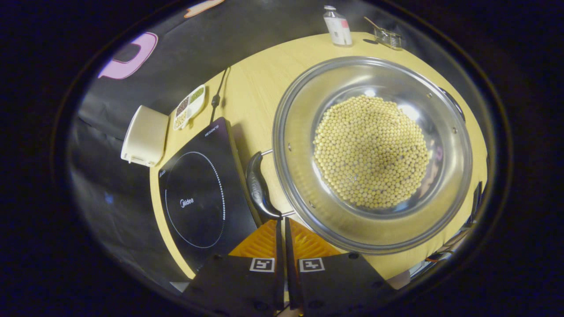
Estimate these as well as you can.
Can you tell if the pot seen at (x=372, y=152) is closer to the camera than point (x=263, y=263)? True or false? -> false
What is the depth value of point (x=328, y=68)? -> 16.1 cm
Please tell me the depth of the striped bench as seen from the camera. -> striped bench not visible
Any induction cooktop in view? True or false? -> true
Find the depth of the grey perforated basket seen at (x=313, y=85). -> can't see any grey perforated basket
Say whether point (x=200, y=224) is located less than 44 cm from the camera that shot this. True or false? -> true
